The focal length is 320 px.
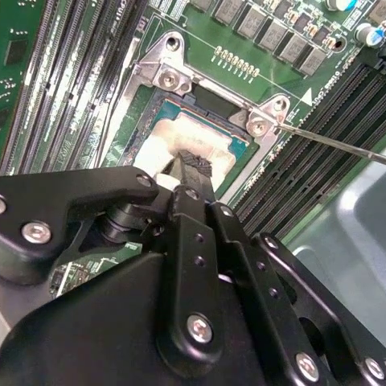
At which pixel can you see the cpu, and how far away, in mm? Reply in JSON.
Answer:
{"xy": [194, 133], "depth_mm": 146}

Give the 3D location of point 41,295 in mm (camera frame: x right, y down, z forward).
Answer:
(-32, 22, 65)

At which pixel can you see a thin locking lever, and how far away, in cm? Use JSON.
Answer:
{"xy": [349, 149], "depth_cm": 11.3}

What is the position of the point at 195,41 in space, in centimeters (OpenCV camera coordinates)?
(0.1, -6.2, 13.1)

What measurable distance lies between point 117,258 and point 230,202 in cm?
8.0

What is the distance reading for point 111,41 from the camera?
0.414 ft

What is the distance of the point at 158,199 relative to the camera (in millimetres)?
117

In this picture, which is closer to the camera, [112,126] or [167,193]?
[167,193]

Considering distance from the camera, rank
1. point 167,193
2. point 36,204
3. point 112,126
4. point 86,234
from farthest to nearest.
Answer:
1. point 112,126
2. point 167,193
3. point 86,234
4. point 36,204

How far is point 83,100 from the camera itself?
0.138 meters

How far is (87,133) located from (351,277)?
14.4 cm

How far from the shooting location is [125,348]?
58 mm

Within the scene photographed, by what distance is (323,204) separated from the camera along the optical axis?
7.33 inches

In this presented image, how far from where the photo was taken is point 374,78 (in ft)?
0.466

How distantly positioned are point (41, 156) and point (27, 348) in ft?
0.397

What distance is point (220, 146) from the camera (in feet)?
0.493

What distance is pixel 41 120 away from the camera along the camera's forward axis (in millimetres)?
141

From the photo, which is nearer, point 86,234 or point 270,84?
point 86,234

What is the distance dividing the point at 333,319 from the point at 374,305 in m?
0.063
